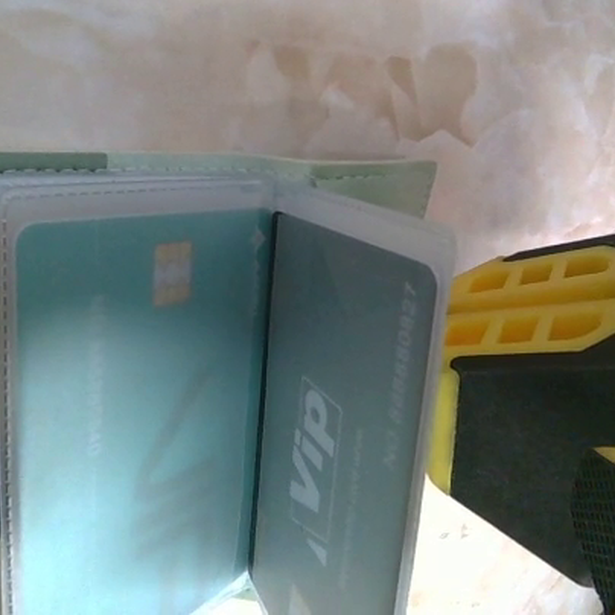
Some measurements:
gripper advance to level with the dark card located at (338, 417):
0.020 m
